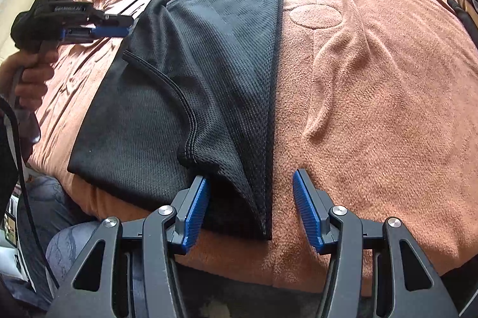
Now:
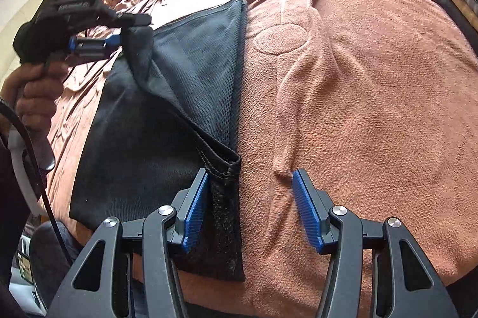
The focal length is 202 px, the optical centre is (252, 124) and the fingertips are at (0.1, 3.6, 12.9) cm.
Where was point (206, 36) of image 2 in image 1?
[242, 2]
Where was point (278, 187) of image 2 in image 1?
[310, 145]
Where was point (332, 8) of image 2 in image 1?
[364, 0]
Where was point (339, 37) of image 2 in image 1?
[370, 24]
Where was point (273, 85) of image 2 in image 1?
[310, 54]
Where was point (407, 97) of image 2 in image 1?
[426, 87]
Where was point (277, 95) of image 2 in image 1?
[313, 63]
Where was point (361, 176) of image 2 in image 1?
[386, 144]
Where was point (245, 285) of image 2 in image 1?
[269, 246]
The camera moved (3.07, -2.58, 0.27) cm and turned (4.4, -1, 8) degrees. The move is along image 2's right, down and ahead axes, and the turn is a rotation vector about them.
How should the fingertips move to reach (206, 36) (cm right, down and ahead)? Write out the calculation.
Match in image 1: (242, 2)
Lens distortion: large, but it mostly cancels out here
Without the rotation = (242, 2) rotated by (-4.4, 1, -8) degrees = (231, 25)
Parallax in x = 231 − 206 = 25 px
Pixels from centre = 231 − 252 = -21 px
Depth = (focal length × move right − pixels from centre × move ahead) / parallax = (202 × 3.07 − (-21) × 0.27) / 25 = (620.14 − (-5.67)) / 25 = 625.81 / 25 = 25.0 cm
Right of the camera ≈ -6.2 cm
Down from the camera ≈ -11.9 cm
Offset = (right, down, depth) − fingertips = (-6.2, -11.9, 25.0) − (0.1, 3.6, 12.9) = (-6.3, -15.5, 12.1) cm
Between the fingers? no
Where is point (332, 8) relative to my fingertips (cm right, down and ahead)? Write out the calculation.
Match in image 1: (364, 0)
Lens distortion: too large to triangulate
Estimated depth ≈ 21.4 cm
Right of the camera ≈ 10.3 cm
Down from the camera ≈ -15.0 cm
Offset = (right, down, depth) − fingertips = (10.3, -15.0, 21.4) − (0.1, 3.6, 12.9) = (10.2, -18.6, 8.5) cm
Between the fingers? no
